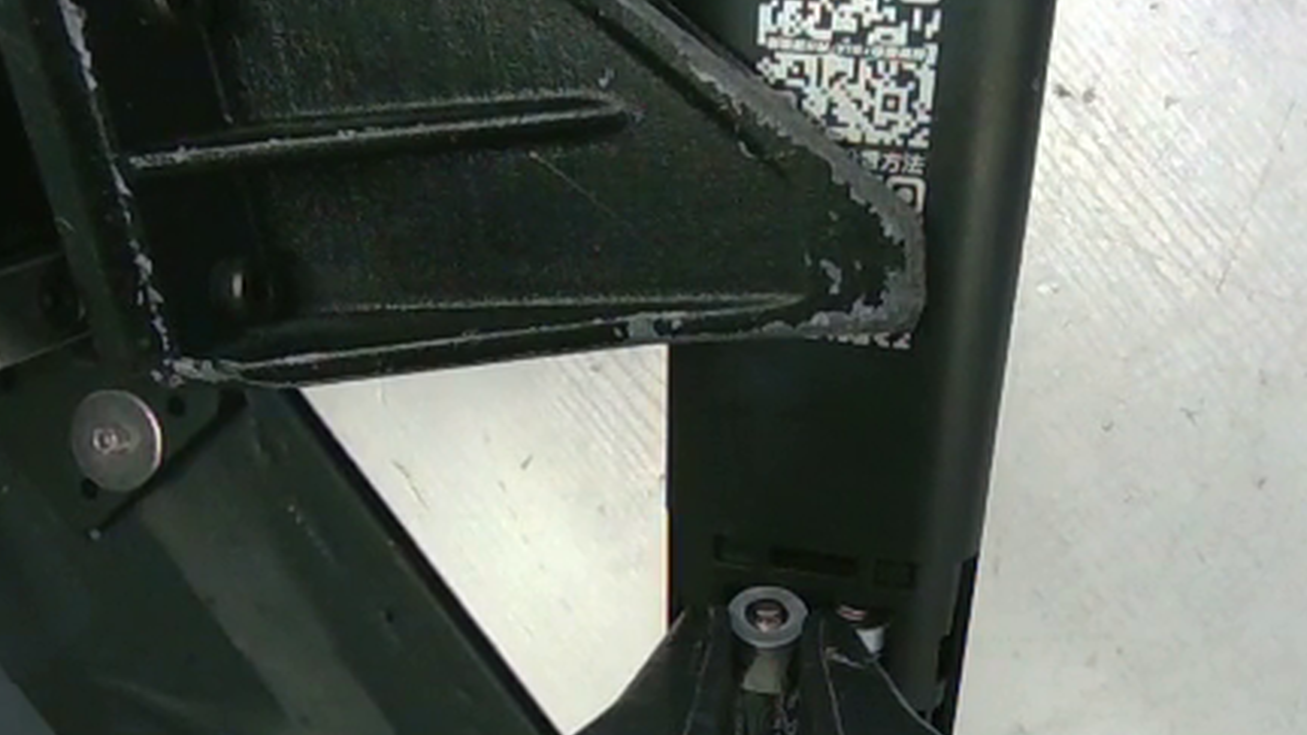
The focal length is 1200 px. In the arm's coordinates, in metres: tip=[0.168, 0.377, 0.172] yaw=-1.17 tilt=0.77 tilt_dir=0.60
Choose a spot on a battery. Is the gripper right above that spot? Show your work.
Battery: at (769, 618)
Where the gripper would land: (894, 483)
Offset right in the image ≈ 0.001 m
Offset up in the image ≈ 0.003 m
Image right, in the arm's axes = (cos(yaw), sin(yaw)) = (cos(-1.17), sin(-1.17)) = (0.390, -0.921)
Image up, in the arm's axes = (-sin(yaw), cos(yaw)) = (0.921, 0.390)
Move = offset right × image right + offset up × image up = 0.001 × (0.390, -0.921) + 0.003 × (0.921, 0.390) = (0.003, 0.000) m
New position = tip + move = (0.168, 0.377) + (0.003, 0.000) = (0.171, 0.377) m
Distance to move = √(0.003² + 0.000²) = 0.003 m
Lined up (within 0.02 m)? 0.003 < 0.02, so yes
